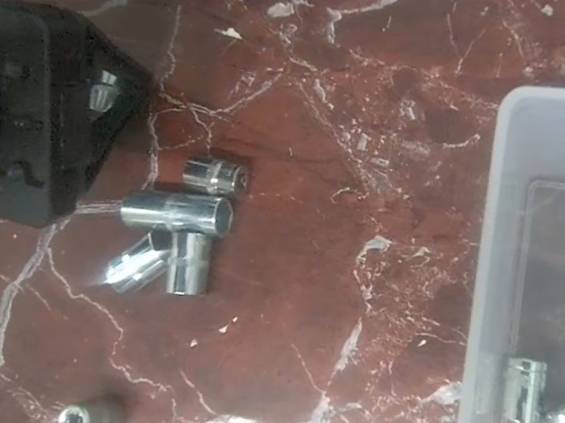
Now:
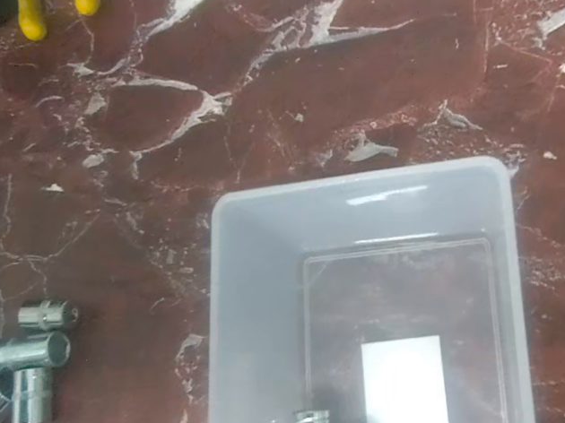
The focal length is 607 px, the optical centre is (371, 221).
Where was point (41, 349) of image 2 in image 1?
[206, 214]
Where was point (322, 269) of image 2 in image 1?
[552, 197]
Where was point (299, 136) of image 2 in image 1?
[544, 33]
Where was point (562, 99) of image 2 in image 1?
out of view
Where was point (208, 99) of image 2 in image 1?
out of view
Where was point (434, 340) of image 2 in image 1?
out of view
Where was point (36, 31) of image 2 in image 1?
out of view
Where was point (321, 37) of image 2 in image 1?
out of view
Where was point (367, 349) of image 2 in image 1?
out of view
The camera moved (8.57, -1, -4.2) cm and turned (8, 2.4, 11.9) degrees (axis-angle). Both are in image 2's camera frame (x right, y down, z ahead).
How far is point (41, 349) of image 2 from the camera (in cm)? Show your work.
Match in image 1: (206, 214)
Lens distortion: small, but non-square pixels can throw off triangulation
Depth: about 29.8 cm
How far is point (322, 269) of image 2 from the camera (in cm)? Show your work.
Match in image 1: (552, 197)
Lens distortion: small
Corrected for the turn = (552, 197) rotated by (-8, -2.4, -11.9) degrees = (525, 247)
Shift in x = 525 - 322 = 203 px
Pixels from centre = 525 - 371 = 154 px
Depth = (focal length * move right - pixels from centre * move ahead) / shift = (607 * 8.57 - 154 * (-4.2)) / 203 = (5201.99 - (-646.8)) / 203 = 5848.79 / 203 = 28.8 cm
